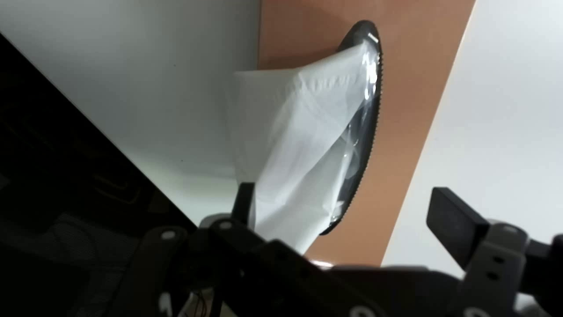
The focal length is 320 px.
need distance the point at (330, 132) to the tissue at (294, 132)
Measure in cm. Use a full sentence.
The actual distance between the point at (330, 132) and the tissue at (294, 132) is close to 2.8 centimeters.
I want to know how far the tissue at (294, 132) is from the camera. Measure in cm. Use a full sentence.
The distance from the camera to the tissue at (294, 132) comes out to 17.5 centimeters.
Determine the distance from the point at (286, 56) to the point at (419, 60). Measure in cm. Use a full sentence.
The point at (286, 56) and the point at (419, 60) are 7.6 centimeters apart.
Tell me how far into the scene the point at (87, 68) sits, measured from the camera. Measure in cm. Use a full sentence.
The camera sees the point at (87, 68) at a depth of 31.1 centimeters.
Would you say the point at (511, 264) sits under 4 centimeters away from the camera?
no
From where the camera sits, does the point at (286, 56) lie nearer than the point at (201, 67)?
yes
